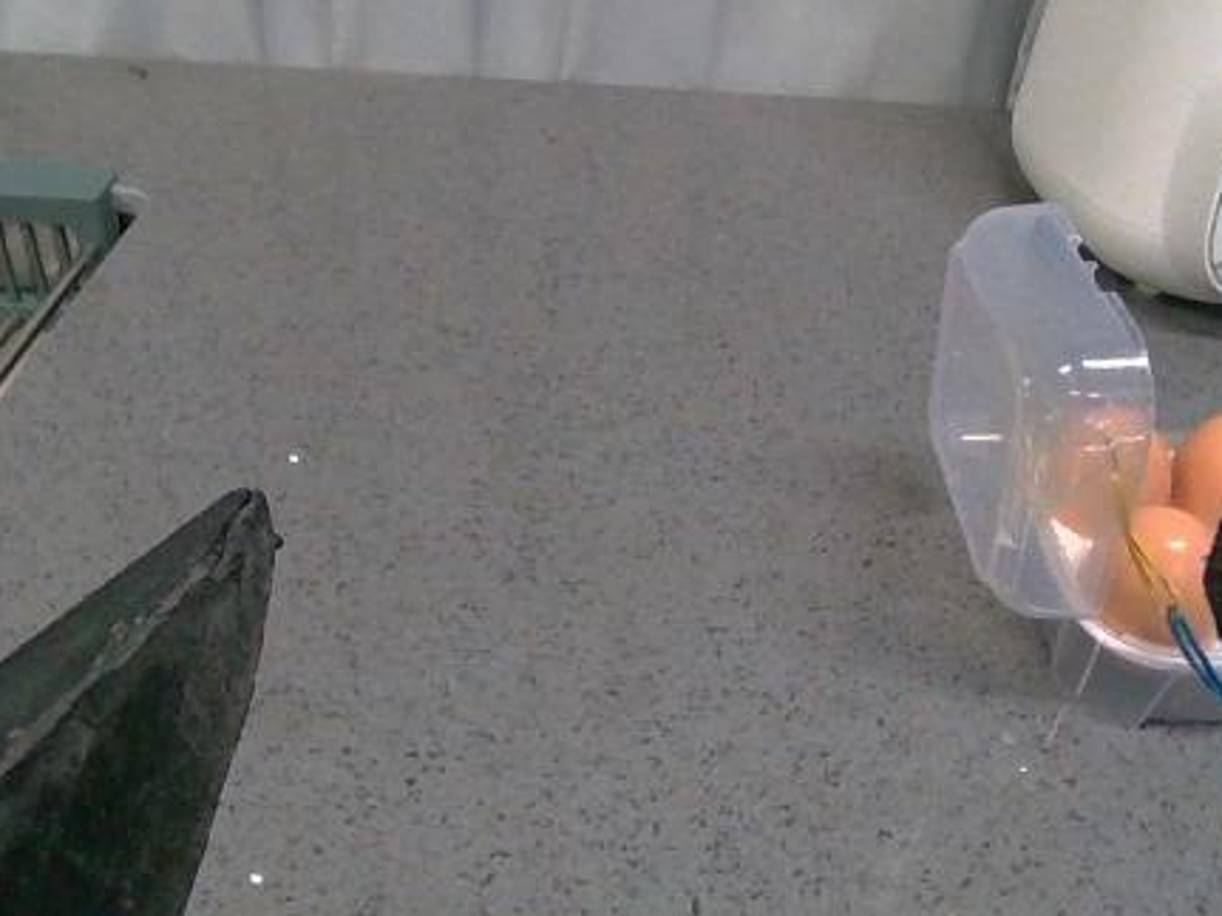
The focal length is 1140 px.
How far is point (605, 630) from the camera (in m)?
0.363
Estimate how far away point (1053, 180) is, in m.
0.569
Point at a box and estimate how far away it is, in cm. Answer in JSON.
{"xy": [1064, 375], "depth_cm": 29.8}
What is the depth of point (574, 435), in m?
0.445
